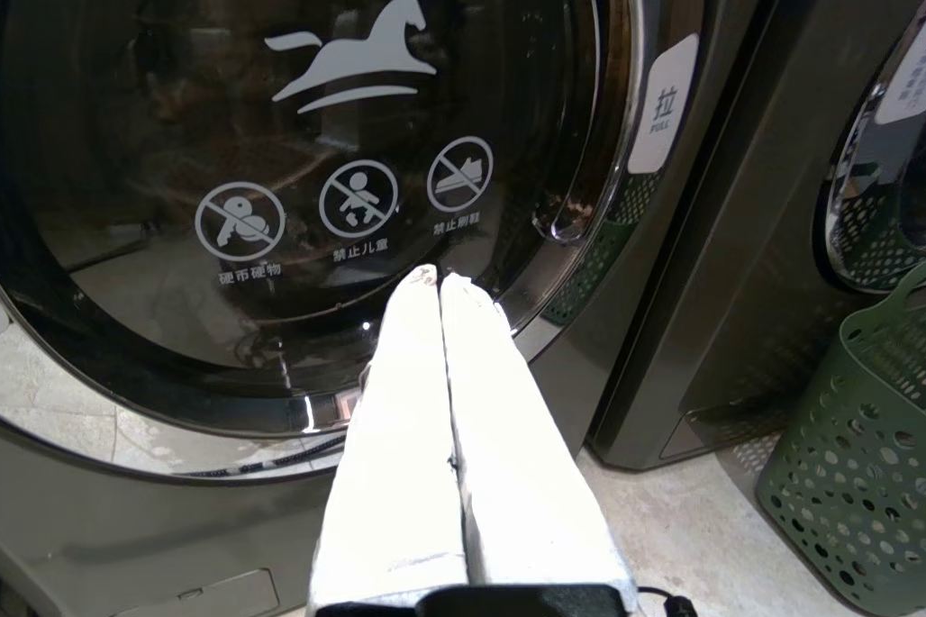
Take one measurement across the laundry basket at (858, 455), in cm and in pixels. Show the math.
True span ≈ 35.9 cm
Endpoints: (858, 312), (858, 607)
Apparent span = 607 - 312 = 295 px
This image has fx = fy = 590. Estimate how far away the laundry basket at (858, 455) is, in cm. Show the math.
Depth = focal length × true span / apparent span = 590 × 35.9 / 295 = 71.8 cm
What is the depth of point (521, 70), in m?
0.373
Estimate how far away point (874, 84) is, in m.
0.471
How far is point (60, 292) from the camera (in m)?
0.336
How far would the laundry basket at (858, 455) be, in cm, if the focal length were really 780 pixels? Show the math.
Depth = focal length × true span / apparent span = 780 × 35.9 / 295 = 94.9 cm
